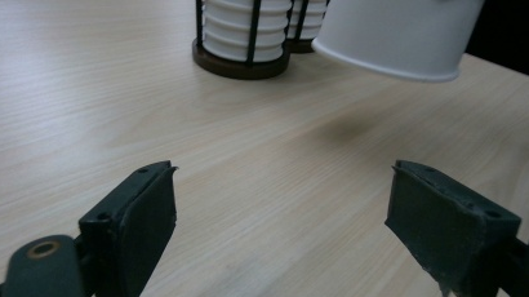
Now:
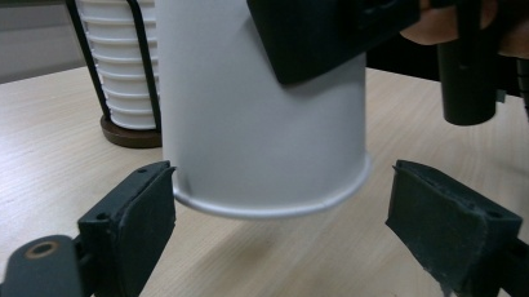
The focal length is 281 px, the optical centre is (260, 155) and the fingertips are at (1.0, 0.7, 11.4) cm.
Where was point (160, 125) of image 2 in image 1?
[251, 60]
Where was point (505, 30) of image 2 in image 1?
out of view
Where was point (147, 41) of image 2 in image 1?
out of view
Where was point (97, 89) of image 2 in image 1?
[197, 12]
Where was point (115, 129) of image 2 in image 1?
[206, 56]
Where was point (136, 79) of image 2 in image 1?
[241, 9]
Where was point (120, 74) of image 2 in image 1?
[226, 1]
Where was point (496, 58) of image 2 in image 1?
out of view
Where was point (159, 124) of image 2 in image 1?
[250, 58]
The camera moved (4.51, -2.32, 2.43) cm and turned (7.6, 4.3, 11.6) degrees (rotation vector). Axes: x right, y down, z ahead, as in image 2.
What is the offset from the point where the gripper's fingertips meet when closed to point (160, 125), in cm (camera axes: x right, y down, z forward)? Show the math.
In image 1: (251, 60)
Lens distortion: small
Corrected for the turn = (251, 60) rotated by (-7.6, -4.3, -11.6) degrees = (216, 105)
Shift in x = 216 - 160 = 56 px
Pixels from centre = 216 - 260 = -44 px
Depth = (focal length × move right - pixels from centre × move ahead) / shift = (281 × 4.51 - (-44) × 2.43) / 56 = (1267.31 - (-106.92)) / 56 = 1374.23 / 56 = 24.5 cm
Right of the camera = (x - centre x) × depth / focal length = (160 - 260) × 24.5 / 281 = -8.7 cm
Down from the camera = (y - centre y) × depth / focal length = (125 - 155) × 24.5 / 281 = -2.6 cm
Offset = (right, down, depth) - fingertips = (-8.7, -2.6, 24.5) - (1.0, 0.7, 11.4) = (-9.7, -3.3, 13.1) cm
Between the fingers? no
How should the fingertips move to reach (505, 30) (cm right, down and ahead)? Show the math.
In image 1: out of view, so can't triangulate
Depth ≈ 13.0 cm
Right of the camera = (x - centre x) × depth / focal length = (505 - 260) × 13.0 / 281 = 11.3 cm
Down from the camera = (y - centre y) × depth / focal length = (30 - 155) × 13.0 / 281 = -5.8 cm
Offset = (right, down, depth) - fingertips = (11.3, -5.8, 13.0) - (1.0, 0.7, 11.4) = (10.3, -6.5, 1.6) cm
Between the fingers? no
